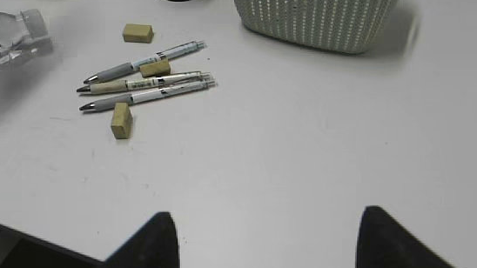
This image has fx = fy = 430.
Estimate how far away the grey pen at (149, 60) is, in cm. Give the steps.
True size ≈ 14.5 cm
Edges: (84, 83), (203, 43)
Size in pixels = √((203 - 84)² + (83 - 43)²) = 126 px
Depth = focal length · true size / size in pixels = 430 · 14.5 / 126 = 49.5 cm
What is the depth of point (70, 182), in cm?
40.2
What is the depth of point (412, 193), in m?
0.396
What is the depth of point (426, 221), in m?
0.378
